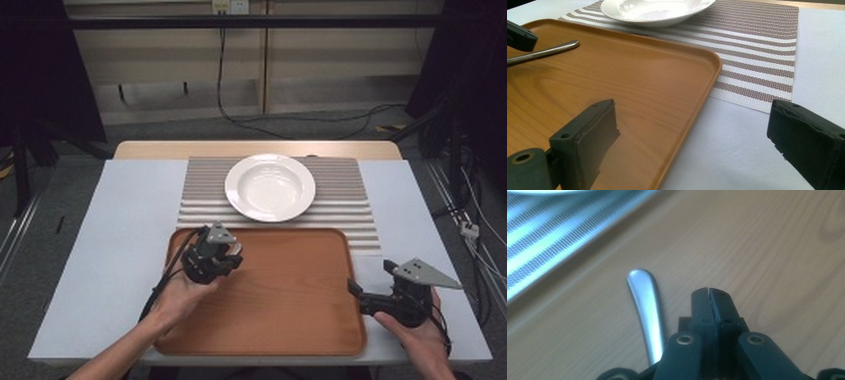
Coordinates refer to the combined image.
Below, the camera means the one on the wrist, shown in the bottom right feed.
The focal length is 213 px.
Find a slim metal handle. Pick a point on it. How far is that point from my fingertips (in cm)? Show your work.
Where the fingertips would meet: pixel (706, 307), depth ≈ 11.4 cm
Slim metal handle: pixel (644, 303), depth ≈ 13.8 cm
Forward = object depth - fingertip depth = 13.8 - 11.4 = 2.4 cm
Right of the fingertips ≈ -3.8 cm
Down from the fingertips ≈ -0.1 cm
Distance = sqrt(forward^2 + right^2 + down^2) = sqrt(2.4^2 + (-3.8)^2 + (-0.1)^2) = 4.5 cm
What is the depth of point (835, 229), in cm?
17.1
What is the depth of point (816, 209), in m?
0.180
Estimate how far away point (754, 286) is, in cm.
14.7
